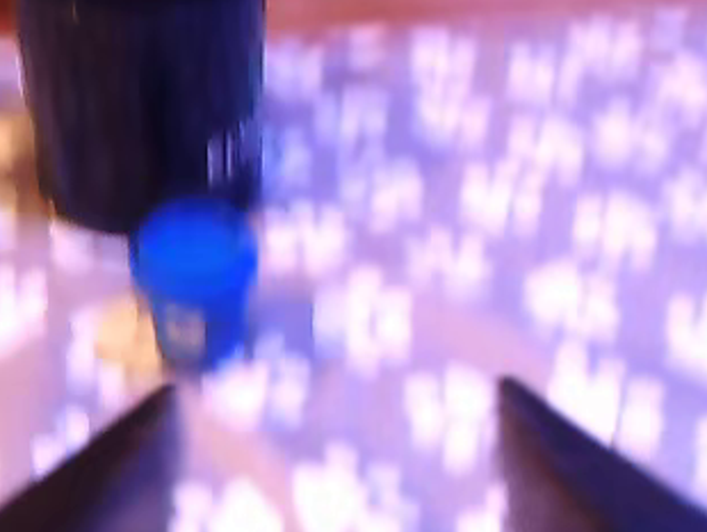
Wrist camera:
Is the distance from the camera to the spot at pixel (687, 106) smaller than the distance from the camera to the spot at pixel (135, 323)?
No

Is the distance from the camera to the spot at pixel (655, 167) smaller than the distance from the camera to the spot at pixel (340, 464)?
No

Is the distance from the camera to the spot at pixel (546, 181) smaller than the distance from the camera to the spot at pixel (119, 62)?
No

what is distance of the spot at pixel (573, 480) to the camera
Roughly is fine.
10 cm

